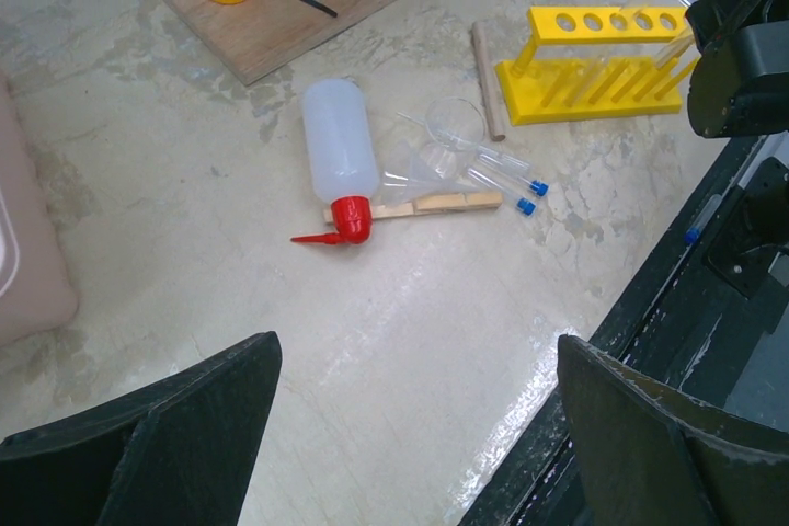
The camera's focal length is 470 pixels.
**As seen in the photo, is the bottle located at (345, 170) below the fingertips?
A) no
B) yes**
A

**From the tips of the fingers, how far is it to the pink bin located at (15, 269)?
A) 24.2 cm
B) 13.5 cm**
A

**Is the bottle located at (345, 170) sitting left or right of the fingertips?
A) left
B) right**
A

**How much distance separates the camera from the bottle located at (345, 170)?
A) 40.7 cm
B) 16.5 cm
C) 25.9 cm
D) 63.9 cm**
A

